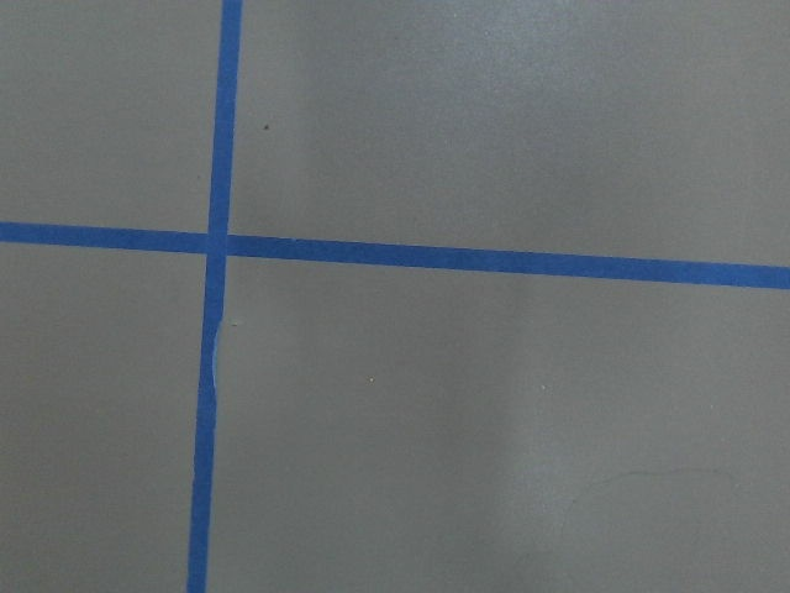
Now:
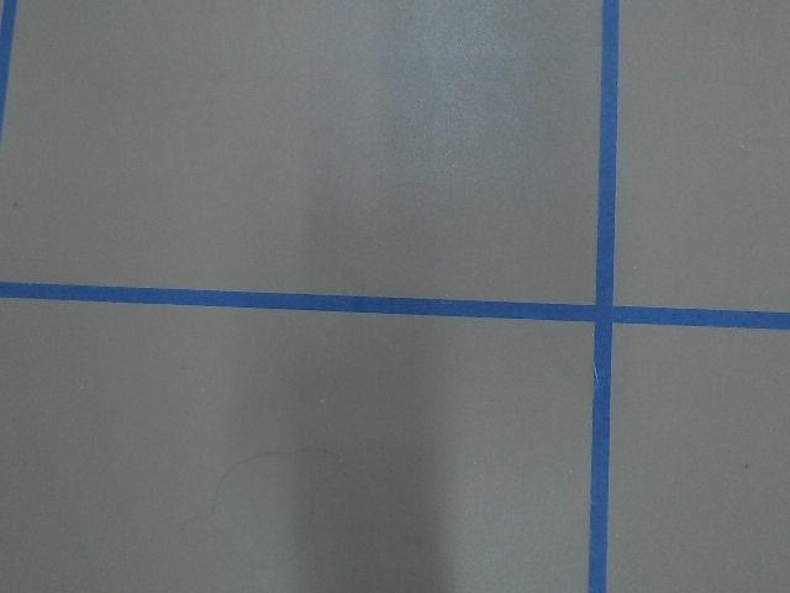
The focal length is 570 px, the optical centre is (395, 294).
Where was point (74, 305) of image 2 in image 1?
[357, 271]
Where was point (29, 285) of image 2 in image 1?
[291, 242]
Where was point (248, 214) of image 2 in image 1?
[607, 146]
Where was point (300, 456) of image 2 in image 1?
[679, 479]
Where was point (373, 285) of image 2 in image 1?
[788, 251]
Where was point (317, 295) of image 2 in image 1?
[707, 263]
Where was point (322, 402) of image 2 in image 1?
[712, 408]
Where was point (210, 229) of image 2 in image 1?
[551, 166]
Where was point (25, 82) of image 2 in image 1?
out of view
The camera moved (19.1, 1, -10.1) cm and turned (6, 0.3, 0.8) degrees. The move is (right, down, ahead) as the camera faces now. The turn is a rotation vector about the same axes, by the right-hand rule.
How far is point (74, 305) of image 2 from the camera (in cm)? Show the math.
Match in image 1: (357, 271)
Lens distortion: small
With the camera's turn undone = (357, 271) rotated by (-6, -0.3, -0.8) degrees = (354, 331)
Disparity in x = 354 - 74 = 280 px
Pixels from centre = 354 - 395 = -41 px
Depth = (focal length * move right - pixels from centre * move ahead) / disparity = (570 * 19.1 - (-41) * (-10.1)) / 280 = (10887 - 414.1) / 280 = 10472.9 / 280 = 37.4 cm
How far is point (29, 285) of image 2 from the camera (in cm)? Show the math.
Match in image 1: (291, 242)
Lens distortion: small
With the camera's turn undone = (291, 242) rotated by (-6, -0.3, -0.8) degrees = (288, 303)
Disparity in x = 288 - 29 = 259 px
Pixels from centre = 288 - 395 = -107 px
Depth = (focal length * move right - pixels from centre * move ahead) / disparity = (570 * 19.1 - (-107) * (-10.1)) / 259 = (10887 - 1080.7) / 259 = 9806.3 / 259 = 37.9 cm
